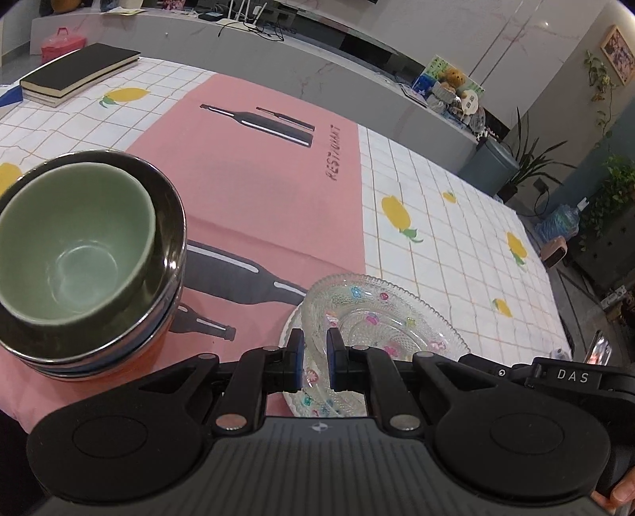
The surface at [151, 438] vs the pink placemat seen at [258, 191]: is the first one farther from the camera? Answer: No.
Which of the surface at [470, 103] or the surface at [273, 387] is the shorter distance from the camera? Answer: The surface at [273, 387].
Does the surface at [415, 278] appear closer to the camera than the surface at [264, 34] in this picture? Answer: Yes.
